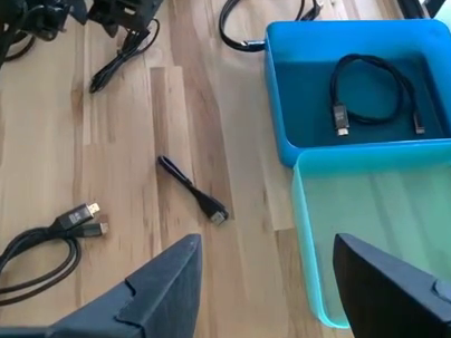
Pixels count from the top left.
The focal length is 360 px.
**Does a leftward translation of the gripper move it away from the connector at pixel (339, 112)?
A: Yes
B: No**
A: Yes

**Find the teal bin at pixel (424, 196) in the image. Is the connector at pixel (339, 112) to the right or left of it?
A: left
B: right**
A: left

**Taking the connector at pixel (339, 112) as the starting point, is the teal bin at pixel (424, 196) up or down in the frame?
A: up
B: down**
B: down

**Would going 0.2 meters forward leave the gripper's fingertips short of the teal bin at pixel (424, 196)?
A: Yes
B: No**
A: Yes

